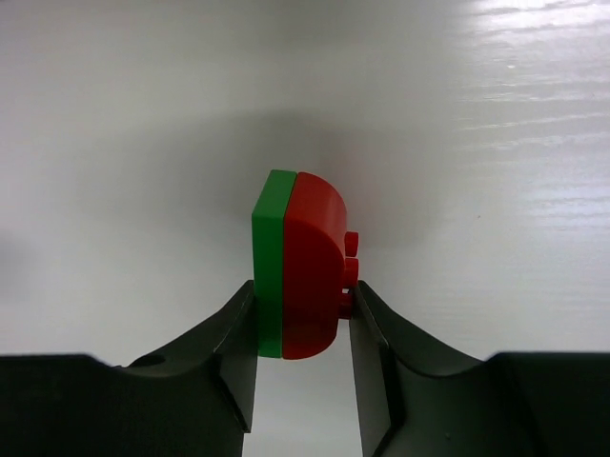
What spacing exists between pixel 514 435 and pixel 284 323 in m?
0.098

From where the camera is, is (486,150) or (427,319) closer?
(486,150)

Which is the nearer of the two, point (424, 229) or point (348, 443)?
point (424, 229)

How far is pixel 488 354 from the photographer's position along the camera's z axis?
17.7cm

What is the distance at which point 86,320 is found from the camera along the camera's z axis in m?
0.241

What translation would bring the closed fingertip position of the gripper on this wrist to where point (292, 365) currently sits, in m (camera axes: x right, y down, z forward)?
(-0.009, 0.054, 0.065)

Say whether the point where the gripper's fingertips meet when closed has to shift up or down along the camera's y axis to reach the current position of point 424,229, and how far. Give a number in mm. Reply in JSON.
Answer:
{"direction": "up", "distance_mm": 23}

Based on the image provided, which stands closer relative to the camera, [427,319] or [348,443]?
[427,319]

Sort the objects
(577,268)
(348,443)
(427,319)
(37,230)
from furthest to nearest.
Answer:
(348,443)
(37,230)
(427,319)
(577,268)

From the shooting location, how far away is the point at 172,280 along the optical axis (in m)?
0.204

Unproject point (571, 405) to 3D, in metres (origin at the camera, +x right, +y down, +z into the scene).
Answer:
(0.022, 0.015, 0.031)

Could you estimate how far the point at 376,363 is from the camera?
84mm

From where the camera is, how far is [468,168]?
138 millimetres

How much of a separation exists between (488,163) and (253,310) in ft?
0.321

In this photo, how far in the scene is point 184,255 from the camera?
0.632 feet

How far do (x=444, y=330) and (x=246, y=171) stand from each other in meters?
0.117

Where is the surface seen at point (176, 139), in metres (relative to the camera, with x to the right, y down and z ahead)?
(-0.058, -0.040, 0.161)

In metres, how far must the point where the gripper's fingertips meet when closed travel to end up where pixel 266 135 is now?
0.063

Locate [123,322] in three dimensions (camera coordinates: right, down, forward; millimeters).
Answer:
(-117, 56, 232)

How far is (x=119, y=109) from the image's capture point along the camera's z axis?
0.161 metres

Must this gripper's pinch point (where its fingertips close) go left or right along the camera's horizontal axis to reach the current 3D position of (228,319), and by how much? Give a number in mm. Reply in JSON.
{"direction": "left", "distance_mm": 20}

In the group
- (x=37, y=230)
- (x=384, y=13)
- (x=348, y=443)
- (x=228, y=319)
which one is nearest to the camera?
(x=228, y=319)

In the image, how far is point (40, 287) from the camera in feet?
0.771

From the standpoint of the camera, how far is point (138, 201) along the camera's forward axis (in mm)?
182

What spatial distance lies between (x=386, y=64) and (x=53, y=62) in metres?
0.139

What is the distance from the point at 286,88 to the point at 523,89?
0.266 ft
